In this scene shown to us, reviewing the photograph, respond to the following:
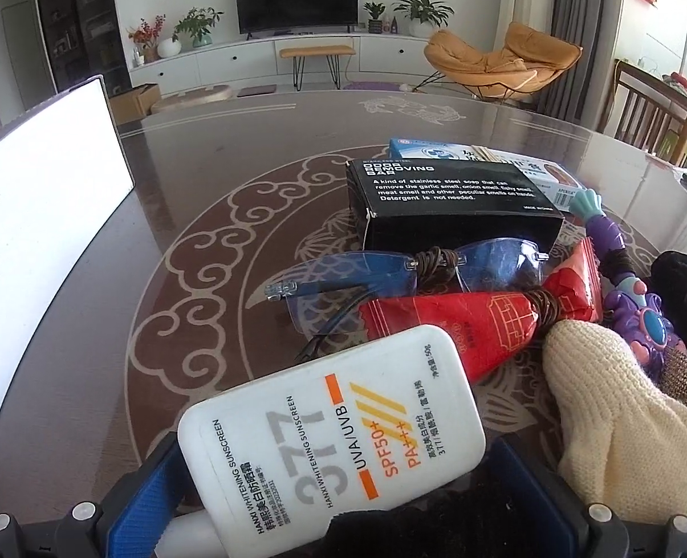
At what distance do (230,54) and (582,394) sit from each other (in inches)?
113.00

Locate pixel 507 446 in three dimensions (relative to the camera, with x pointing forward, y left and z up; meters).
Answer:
(0.092, -0.052, -0.050)

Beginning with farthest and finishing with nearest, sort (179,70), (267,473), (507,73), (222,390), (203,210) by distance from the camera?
1. (179,70)
2. (507,73)
3. (203,210)
4. (222,390)
5. (267,473)

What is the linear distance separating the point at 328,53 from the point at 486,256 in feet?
8.027

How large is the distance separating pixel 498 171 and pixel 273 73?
2667 mm

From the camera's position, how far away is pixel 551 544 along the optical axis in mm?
55

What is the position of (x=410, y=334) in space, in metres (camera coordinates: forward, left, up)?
(0.101, -0.020, -0.016)

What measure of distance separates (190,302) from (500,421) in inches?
5.71

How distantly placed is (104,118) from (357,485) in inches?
10.48

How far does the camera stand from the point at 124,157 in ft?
0.729

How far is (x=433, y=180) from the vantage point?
0.546 feet

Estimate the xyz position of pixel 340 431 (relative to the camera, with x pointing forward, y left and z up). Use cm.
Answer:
(8.8, 0.1, -4.1)

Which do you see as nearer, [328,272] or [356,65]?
[328,272]

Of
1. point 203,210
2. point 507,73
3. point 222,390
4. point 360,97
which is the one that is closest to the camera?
point 222,390

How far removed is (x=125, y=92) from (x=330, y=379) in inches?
116.96

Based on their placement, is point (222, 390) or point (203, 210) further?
point (203, 210)

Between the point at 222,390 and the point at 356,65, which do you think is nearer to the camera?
the point at 222,390

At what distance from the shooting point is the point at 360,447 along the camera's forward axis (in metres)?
0.087

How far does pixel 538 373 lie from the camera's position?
129 mm

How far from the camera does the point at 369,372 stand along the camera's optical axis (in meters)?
0.095

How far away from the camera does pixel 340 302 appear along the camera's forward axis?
14.4cm

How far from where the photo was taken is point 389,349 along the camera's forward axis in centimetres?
9.8

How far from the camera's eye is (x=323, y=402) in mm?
90
